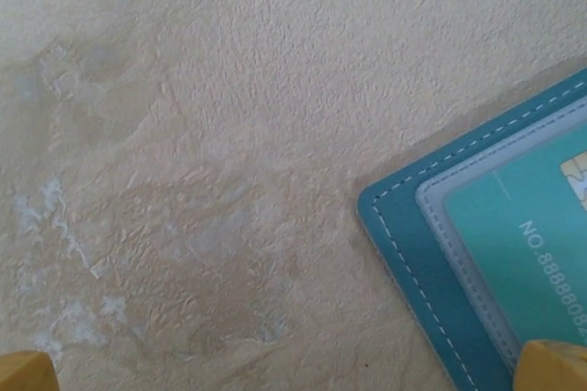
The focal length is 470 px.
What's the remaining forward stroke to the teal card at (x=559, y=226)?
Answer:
Still 1.1 centimetres.
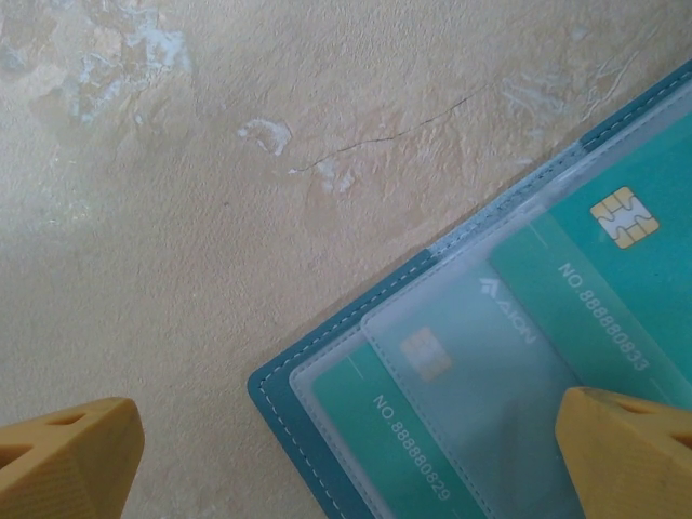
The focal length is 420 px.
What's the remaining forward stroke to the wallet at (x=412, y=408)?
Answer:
Still 0.7 centimetres.
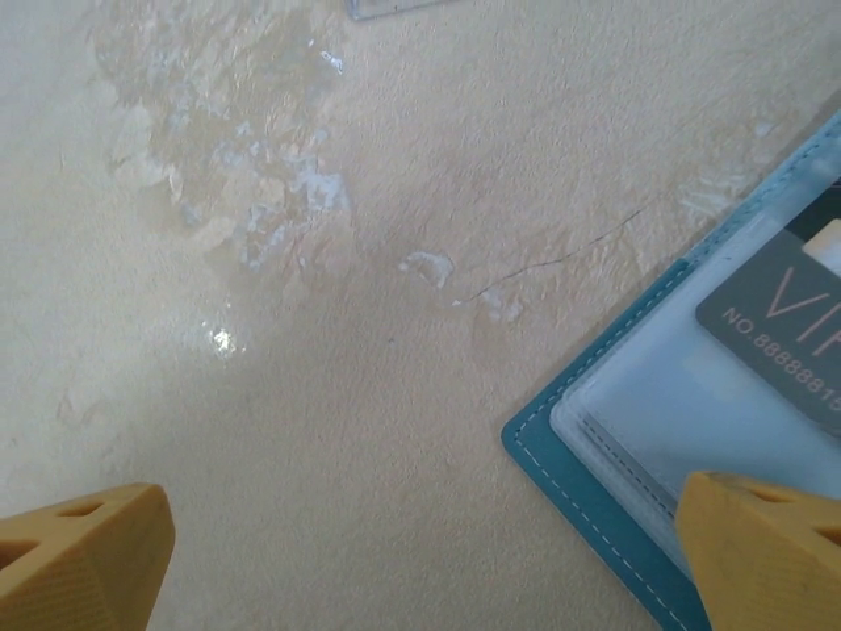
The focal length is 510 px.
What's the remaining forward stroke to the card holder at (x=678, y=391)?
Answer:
Still 2.1 centimetres.
